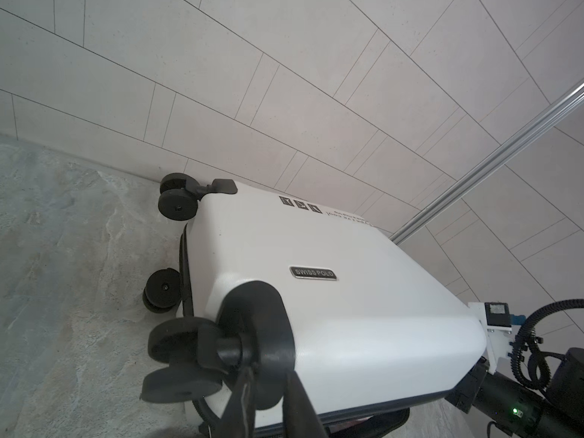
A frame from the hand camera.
depth from camera for pixel column 409, row 389 0.229 meters.
Less than 0.037 meters from the camera: is that where pixel column 289, row 422 is? True or false? false
From this vantage point, how far off is pixel column 544, row 59? That's 0.650 meters.
Next: pixel column 200, row 56 or pixel column 495, row 127, which is closer to the camera? That would be pixel column 200, row 56.
